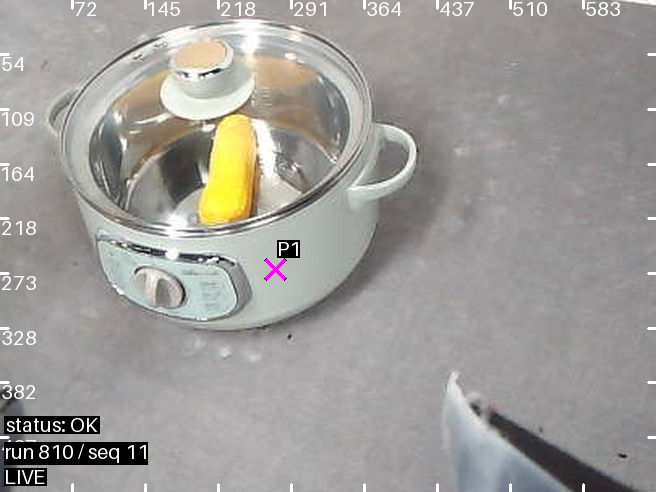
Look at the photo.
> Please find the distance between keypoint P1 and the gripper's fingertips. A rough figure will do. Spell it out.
fifteen inches
